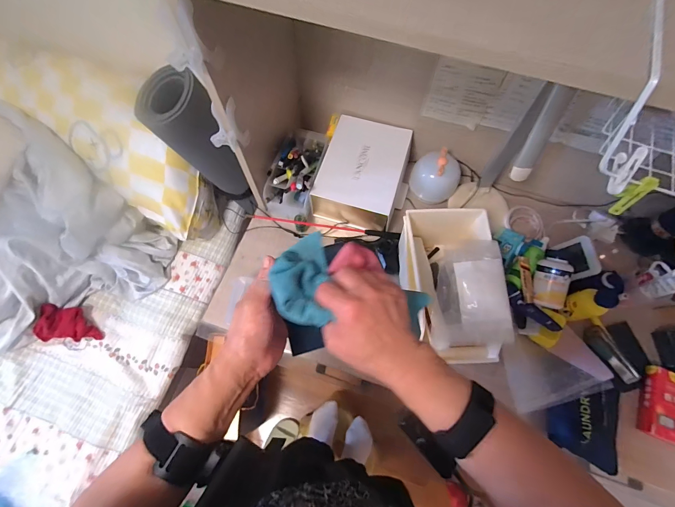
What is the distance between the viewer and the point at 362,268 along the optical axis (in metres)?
0.369

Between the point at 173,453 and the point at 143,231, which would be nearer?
the point at 173,453

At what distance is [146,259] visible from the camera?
97.4 centimetres

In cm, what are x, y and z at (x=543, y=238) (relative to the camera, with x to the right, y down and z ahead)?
(49.3, -3.5, 76.1)

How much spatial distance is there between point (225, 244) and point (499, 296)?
861 millimetres

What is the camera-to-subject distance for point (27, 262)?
34.88 inches

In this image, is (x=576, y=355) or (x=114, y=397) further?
(x=114, y=397)

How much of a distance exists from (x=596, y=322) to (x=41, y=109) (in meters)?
1.474

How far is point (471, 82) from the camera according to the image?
2.042 feet

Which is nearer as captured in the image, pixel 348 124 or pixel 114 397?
pixel 348 124

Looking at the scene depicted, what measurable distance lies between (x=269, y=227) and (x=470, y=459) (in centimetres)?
63.6

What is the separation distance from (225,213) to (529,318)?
3.155ft

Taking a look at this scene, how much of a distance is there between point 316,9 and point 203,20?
0.941ft

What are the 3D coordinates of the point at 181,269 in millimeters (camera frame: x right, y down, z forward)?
(-518, 54, 1054)

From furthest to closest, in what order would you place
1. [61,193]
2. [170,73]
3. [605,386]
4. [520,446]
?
[61,193]
[170,73]
[605,386]
[520,446]

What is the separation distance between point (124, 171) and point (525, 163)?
97.1cm

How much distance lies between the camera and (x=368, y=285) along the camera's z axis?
314mm

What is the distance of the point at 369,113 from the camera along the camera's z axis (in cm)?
74.4

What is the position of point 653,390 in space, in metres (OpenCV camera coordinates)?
(0.627, 0.272, 0.631)

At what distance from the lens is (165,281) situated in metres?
1.041

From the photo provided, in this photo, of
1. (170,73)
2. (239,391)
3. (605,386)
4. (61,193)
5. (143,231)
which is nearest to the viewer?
(239,391)

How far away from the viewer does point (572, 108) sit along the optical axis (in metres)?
0.626

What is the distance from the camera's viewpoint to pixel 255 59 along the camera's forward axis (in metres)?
0.547
